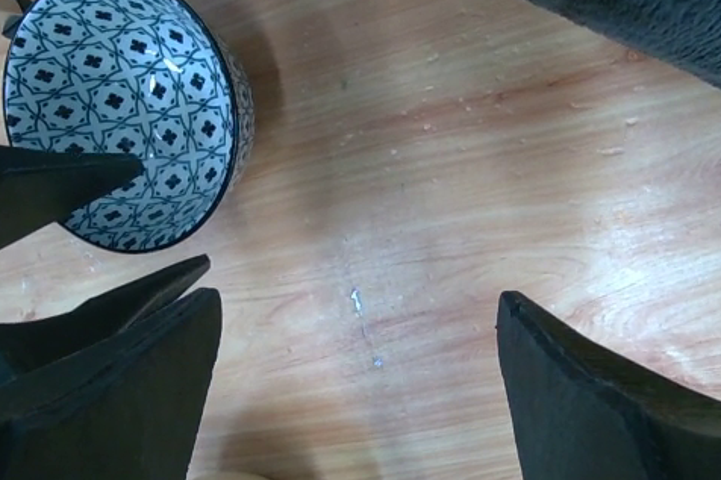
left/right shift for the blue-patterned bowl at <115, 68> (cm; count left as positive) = 12
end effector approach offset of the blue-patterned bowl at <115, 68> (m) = 0.16
